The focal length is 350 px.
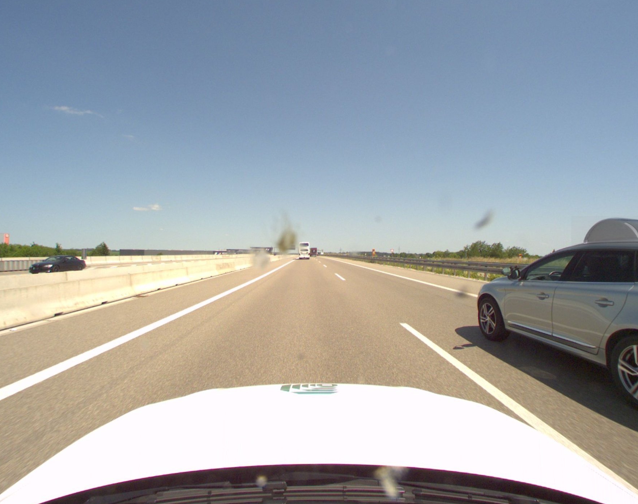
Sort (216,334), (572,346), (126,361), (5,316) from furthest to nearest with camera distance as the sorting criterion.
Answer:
(5,316) > (216,334) > (126,361) > (572,346)

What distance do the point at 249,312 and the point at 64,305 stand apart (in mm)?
4801

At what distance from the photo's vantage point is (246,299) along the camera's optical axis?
11.6m

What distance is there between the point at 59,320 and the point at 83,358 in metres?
4.21

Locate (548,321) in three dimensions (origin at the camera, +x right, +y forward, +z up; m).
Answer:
(2.97, 4.70, -0.90)

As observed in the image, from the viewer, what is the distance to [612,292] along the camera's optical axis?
3.84 m

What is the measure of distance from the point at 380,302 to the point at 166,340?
21.4ft

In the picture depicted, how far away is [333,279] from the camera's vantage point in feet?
65.1

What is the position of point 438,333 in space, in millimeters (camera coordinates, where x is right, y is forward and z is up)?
(2208, 6651, -1496)

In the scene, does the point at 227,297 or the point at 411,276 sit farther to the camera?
the point at 411,276

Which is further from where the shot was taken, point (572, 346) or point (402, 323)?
point (402, 323)

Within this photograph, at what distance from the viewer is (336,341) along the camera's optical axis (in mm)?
6054

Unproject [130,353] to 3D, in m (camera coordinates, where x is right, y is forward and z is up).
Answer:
(-3.00, 5.43, -1.59)

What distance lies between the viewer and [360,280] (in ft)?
62.8

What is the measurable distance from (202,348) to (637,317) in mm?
5418

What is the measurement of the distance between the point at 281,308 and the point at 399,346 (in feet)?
14.9

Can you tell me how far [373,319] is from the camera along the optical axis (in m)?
8.05

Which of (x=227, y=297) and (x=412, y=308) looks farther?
(x=227, y=297)

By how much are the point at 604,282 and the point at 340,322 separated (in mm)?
4629

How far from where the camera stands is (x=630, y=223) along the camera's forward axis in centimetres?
2948

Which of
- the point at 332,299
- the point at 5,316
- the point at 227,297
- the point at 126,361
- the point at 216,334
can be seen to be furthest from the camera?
the point at 227,297

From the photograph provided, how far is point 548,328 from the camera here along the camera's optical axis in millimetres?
4706

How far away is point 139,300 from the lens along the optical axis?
11.5 m
